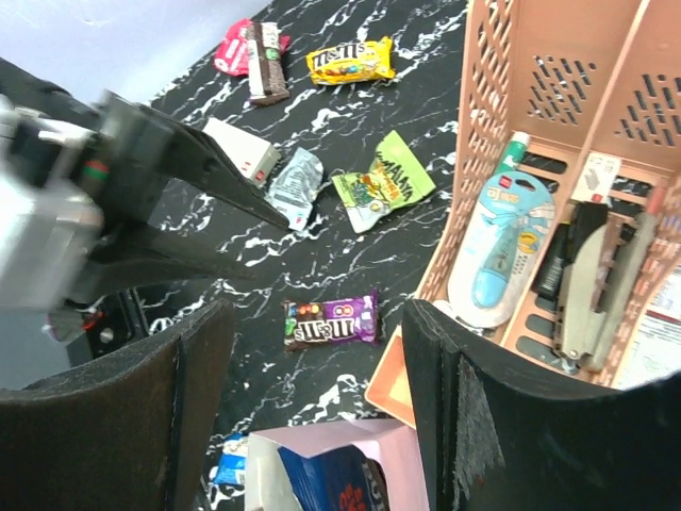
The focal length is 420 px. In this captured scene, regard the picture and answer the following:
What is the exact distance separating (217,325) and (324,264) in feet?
1.236

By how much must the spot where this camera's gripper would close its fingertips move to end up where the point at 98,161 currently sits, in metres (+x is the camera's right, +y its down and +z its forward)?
(-0.100, -0.060, 0.035)

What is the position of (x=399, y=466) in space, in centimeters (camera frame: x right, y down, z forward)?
(3.6, 13.0, 26.0)

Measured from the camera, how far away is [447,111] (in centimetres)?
50.8

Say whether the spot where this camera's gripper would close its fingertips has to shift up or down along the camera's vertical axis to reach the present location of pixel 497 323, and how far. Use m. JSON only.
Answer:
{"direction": "down", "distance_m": 0.044}

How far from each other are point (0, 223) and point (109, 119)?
6.9 cm

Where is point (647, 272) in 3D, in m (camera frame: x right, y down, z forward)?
(0.253, 0.010, 0.341)

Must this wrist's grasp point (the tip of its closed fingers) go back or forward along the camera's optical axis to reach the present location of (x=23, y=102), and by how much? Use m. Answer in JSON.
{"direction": "forward", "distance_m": 0.041}

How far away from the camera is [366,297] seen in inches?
17.66

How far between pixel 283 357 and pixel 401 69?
395mm

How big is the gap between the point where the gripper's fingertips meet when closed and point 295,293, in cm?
35.8

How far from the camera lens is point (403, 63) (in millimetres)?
550

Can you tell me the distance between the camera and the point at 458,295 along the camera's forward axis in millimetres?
403

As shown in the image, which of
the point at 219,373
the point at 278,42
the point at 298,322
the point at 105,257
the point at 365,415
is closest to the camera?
the point at 219,373

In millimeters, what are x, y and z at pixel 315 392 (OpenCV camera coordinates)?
(-28, 146, 461)

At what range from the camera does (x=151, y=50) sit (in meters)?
0.667

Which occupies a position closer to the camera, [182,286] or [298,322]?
[298,322]

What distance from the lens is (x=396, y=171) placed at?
487mm

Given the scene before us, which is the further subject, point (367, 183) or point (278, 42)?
point (278, 42)

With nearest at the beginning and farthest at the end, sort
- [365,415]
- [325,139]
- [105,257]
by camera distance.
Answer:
[105,257]
[365,415]
[325,139]

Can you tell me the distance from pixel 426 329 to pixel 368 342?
34.8 cm

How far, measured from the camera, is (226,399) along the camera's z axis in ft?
1.615

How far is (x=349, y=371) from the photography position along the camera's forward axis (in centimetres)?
45.5

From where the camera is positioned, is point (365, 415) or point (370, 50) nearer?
point (365, 415)

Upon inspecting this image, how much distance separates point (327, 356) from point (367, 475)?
141 millimetres

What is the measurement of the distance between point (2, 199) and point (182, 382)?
10.8cm

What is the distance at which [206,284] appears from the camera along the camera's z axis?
0.549 metres
